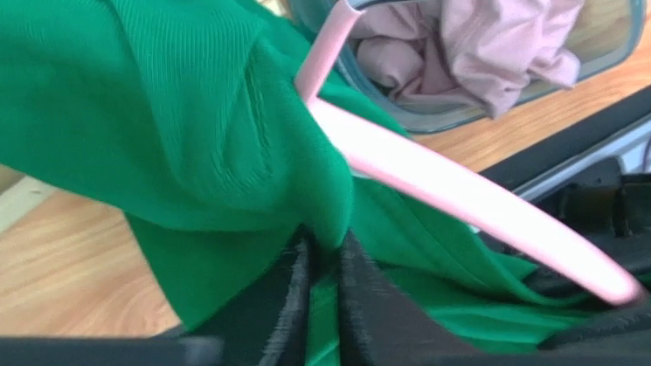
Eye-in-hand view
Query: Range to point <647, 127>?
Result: Depth: 67.8 centimetres.
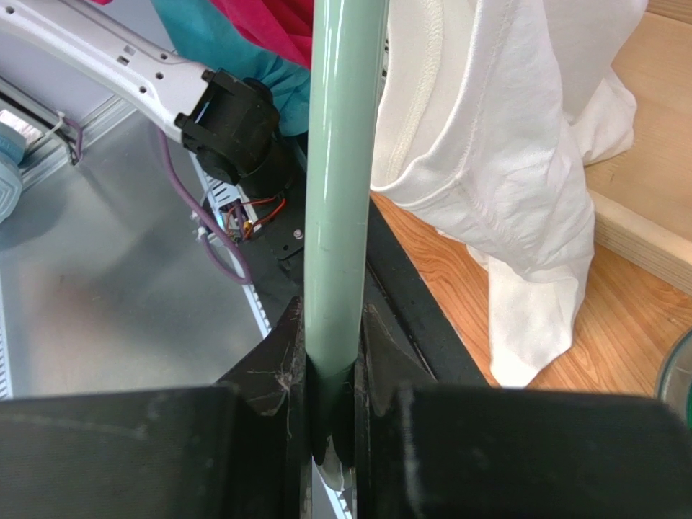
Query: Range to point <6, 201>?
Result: Depth: 66.4 centimetres.
